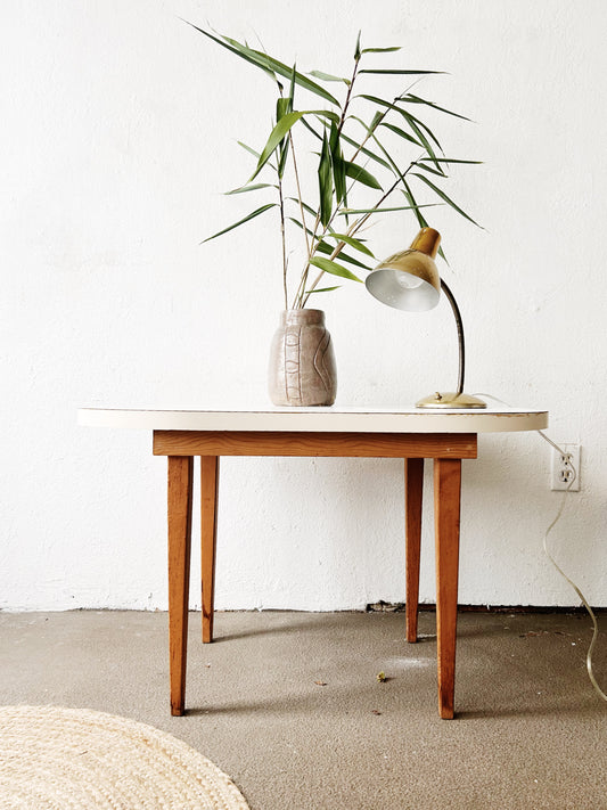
### The table — depth?
Approx. 1.73 m.

### i need the depth for the textured stoneware vase at (302, 360)
Approx. 1.90 m.

### Which is further off, the desk lamp or the spot at (519, 474)?
The spot at (519, 474).

### The tapered wooden leg at (178, 574) is how far from the camera?
Approx. 1.74 m.

### At what distance from the camera does the spot at (313, 603) appear?
Approx. 2.37 m.

### What's the distance to the spot at (369, 427) from the camera position?
Approx. 1.68 m.

### Compute the depth of the spot at (499, 384) in camera coordinates.
Approx. 2.36 m.

